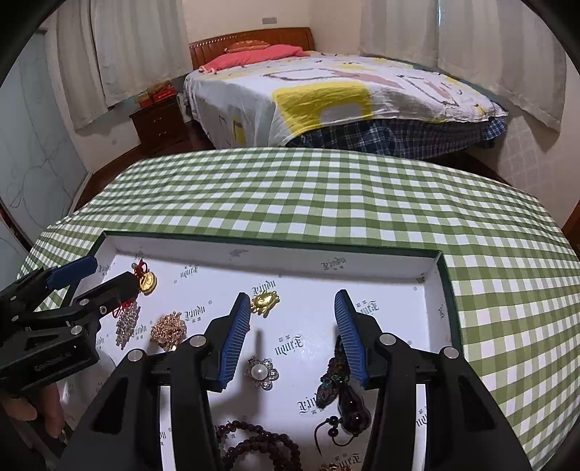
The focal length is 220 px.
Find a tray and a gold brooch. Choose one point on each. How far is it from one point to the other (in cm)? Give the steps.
Tray: pixel (403, 287), depth ≈ 15.3 cm
Gold brooch: pixel (264, 301), depth ≈ 15.8 cm
Difference in the image plane ≈ 10.6 cm
Depth difference = 15.8 − 15.3 = 0.5 cm
Distance = √(difference in the image plane² + depth difference²) = √(10.6² + 0.5²) = 10.6 cm
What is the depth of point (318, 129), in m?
0.381
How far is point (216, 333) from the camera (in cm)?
8.3
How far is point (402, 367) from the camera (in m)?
0.060
